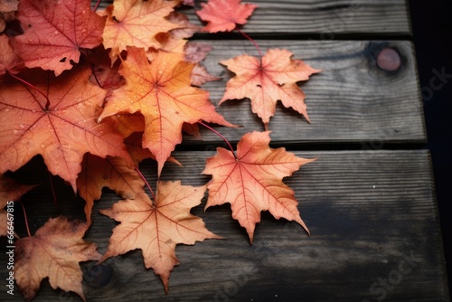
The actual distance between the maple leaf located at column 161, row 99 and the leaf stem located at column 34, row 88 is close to 10.5 cm.
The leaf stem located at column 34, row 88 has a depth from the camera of 53.3 cm.
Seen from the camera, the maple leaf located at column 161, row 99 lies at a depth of 55.0 cm.
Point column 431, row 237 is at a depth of 58.8 cm.
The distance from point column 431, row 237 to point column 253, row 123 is 19.4 cm.
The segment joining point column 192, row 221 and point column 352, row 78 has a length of 21.8 cm.
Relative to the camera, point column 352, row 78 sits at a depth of 63.6 cm.
